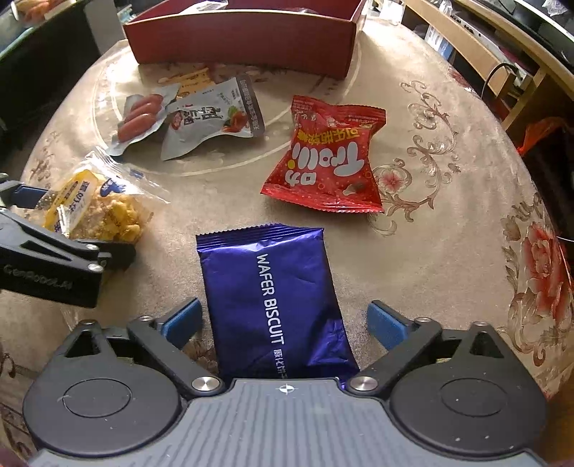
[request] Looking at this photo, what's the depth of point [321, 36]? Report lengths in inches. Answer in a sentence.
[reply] From the viewpoint of this photo, point [321, 36] is 7.3 in away.
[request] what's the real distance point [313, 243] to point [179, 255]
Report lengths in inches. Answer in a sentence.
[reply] The actual distance between point [313, 243] and point [179, 255] is close to 3.3 in.
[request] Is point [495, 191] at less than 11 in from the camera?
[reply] Yes.
